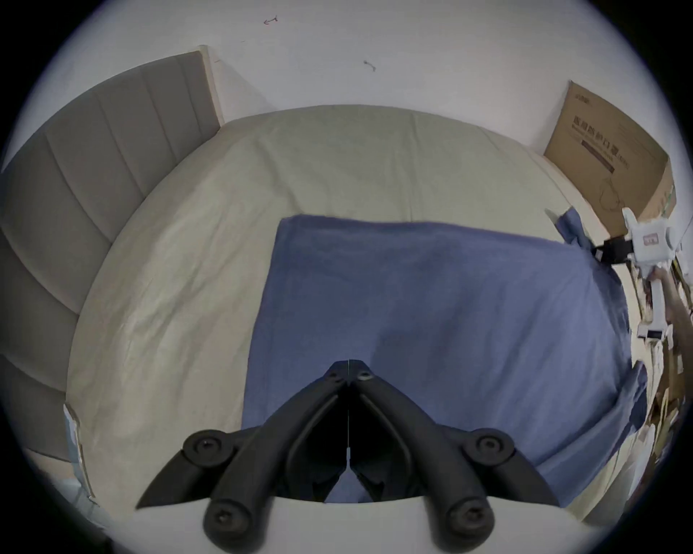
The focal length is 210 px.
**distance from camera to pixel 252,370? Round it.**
14 cm or so.

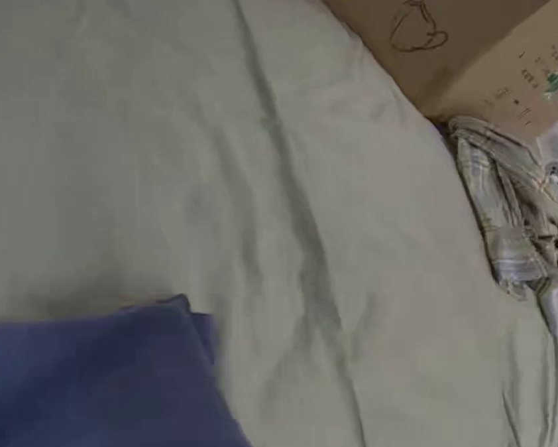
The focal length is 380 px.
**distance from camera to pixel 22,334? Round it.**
15 cm or so.

